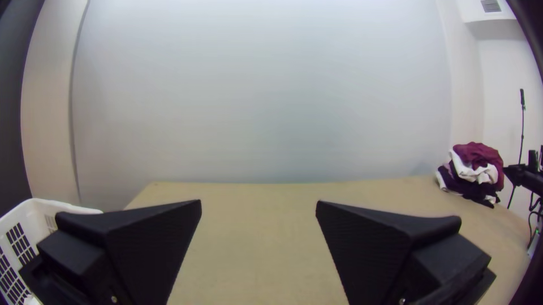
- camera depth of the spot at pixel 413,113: 652mm
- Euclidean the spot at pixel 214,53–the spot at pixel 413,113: 840mm
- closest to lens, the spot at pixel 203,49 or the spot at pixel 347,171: the spot at pixel 203,49
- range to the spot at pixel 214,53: 505mm
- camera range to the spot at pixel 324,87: 573mm
